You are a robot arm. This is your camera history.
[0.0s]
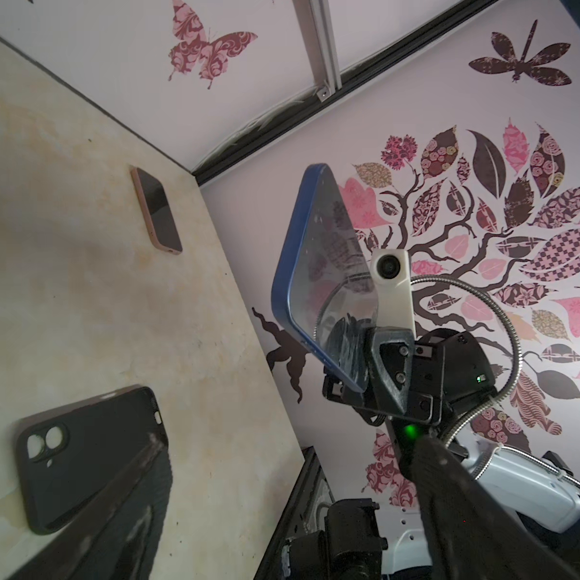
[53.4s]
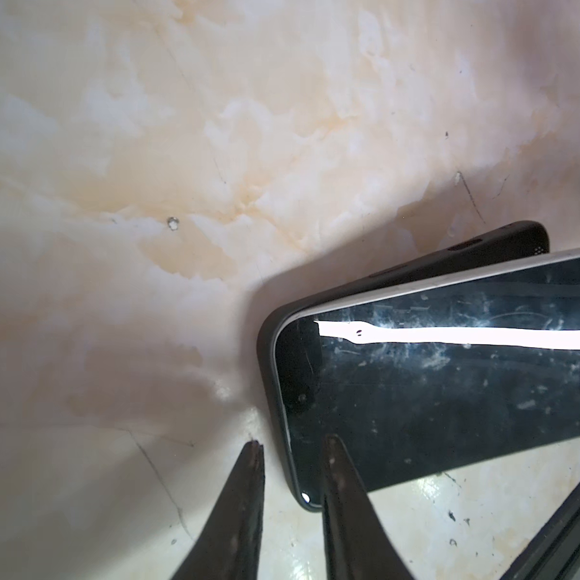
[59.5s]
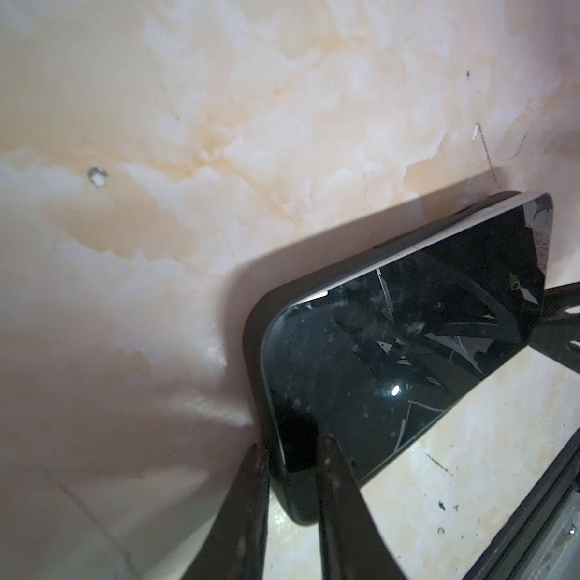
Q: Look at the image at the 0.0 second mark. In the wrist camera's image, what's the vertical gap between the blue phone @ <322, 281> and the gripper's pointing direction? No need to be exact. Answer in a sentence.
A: Moving 2 cm up aligns it.
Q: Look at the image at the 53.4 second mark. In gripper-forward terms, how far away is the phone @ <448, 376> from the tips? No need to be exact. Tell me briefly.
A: 3 cm.
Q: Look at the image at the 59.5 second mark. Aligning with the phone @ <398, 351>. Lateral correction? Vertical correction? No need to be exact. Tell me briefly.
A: 4 cm right and 2 cm up.
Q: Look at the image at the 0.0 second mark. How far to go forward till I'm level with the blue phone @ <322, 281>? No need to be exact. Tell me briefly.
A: The blue phone @ <322, 281>: 6 cm.
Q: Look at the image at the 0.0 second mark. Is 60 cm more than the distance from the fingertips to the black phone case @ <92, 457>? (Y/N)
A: Y
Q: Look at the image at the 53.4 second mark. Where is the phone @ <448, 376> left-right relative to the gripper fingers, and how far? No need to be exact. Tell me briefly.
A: Close to 6 cm right.
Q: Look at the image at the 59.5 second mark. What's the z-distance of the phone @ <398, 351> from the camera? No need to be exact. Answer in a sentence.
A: I'd estimate 11 cm.
